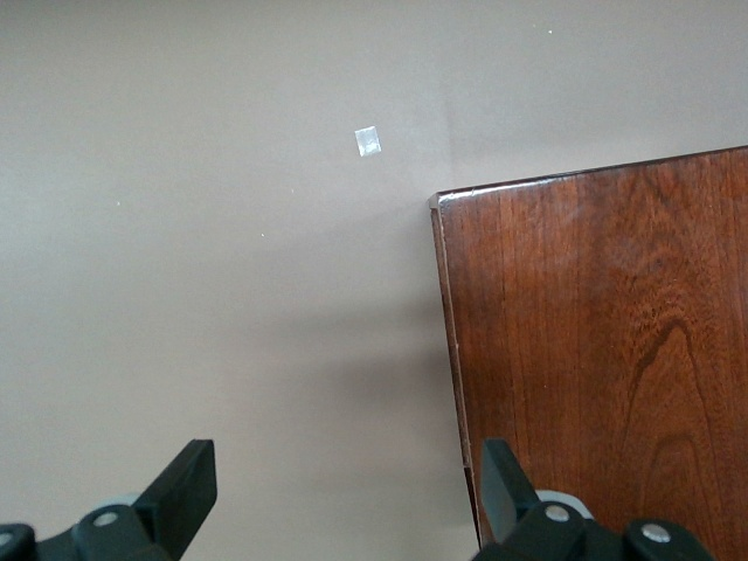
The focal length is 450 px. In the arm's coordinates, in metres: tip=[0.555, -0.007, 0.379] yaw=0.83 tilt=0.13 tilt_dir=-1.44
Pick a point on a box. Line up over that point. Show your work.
Box: at (596, 352)
Spot straight below the gripper: (396, 277)
Gap right in the image: about 0.156 m
Gap up in the image: about -0.020 m
Image right, in the arm's axes = (cos(yaw), sin(yaw)) = (cos(0.83), sin(0.83)) = (0.675, 0.738)
Image up, in the arm's axes = (-sin(yaw), cos(yaw)) = (-0.738, 0.675)
Move = gap right * image right + gap up * image up = 0.156 * (0.675, 0.738) + (-0.020) * (-0.738, 0.675) = (0.120, 0.102) m
Target = tip + move = (0.555, -0.007) + (0.120, 0.102) = (0.675, 0.095) m
Length of the move = sqrt(0.120^2 + 0.102^2) = 0.157 m
Already lined up (within 0.02 m)? 0.157 >= 0.02, so no
